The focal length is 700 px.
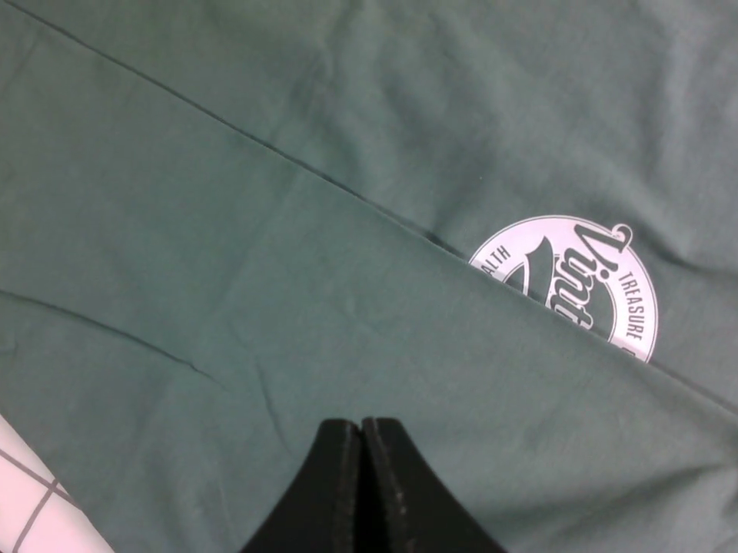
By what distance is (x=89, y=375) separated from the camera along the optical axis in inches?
11.70

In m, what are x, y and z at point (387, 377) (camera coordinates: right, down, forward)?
(0.008, 0.042, 0.290)

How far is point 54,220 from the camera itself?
1.022ft

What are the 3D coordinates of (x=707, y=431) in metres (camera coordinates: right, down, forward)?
(0.132, 0.061, 0.279)

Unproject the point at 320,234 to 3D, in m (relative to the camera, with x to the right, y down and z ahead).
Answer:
(-0.021, -0.018, 0.303)

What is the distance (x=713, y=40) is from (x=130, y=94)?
0.26m

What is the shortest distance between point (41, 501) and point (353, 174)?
0.640ft

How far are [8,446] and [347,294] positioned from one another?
0.16 m

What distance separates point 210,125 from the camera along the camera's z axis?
31.4cm

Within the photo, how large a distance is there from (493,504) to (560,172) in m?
0.14

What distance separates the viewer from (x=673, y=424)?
28.1 centimetres

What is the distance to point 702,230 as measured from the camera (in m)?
0.29

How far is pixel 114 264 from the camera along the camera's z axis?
0.31 meters

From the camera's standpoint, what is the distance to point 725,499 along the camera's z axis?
275 millimetres

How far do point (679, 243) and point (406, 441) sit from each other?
9.02 inches

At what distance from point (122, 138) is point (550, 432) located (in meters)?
0.23

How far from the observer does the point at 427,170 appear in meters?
0.31

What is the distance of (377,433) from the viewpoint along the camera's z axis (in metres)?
0.11
